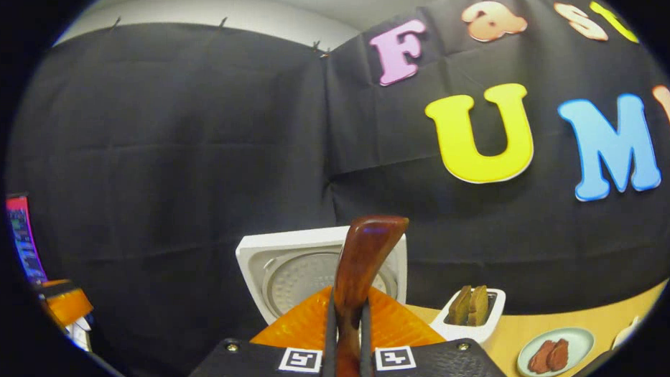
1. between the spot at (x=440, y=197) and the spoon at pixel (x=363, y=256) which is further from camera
the spot at (x=440, y=197)
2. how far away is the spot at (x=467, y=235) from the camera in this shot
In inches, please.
23.8 inches
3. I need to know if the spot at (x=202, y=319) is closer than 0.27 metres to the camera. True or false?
false
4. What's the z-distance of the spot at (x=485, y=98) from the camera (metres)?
0.529 metres
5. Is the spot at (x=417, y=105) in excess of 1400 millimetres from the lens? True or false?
false
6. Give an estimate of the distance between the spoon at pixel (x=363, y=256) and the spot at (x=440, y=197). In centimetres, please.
65.8 centimetres
